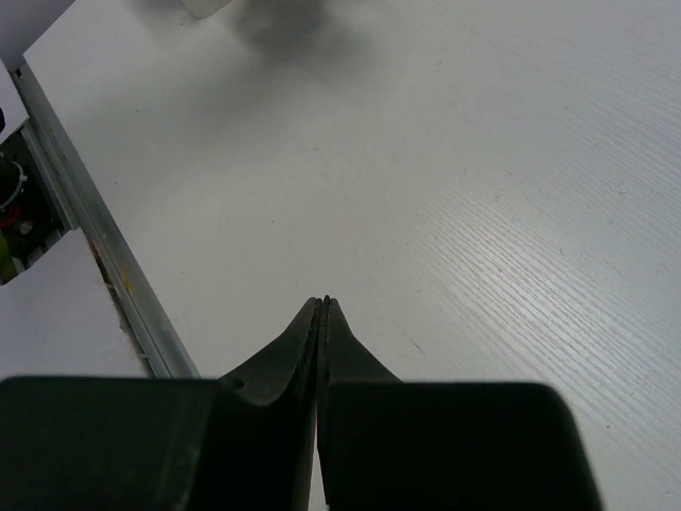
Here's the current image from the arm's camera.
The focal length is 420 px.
Comparing pixel <457, 225> and pixel <398, 26>, the more distant object is pixel <398, 26>.
The z-distance from the camera to pixel <27, 245> is 48.8 cm.
In this image, the depth of pixel <596, 148> is roughly 30.0 cm.
Of pixel <120, 491> and pixel <285, 265>, the one in front from the camera's view is pixel <120, 491>.
The camera is separated from pixel <298, 230> by 36.7 cm.
Pixel <27, 245> lies at a distance from pixel <398, 26> of about 48.4 cm.
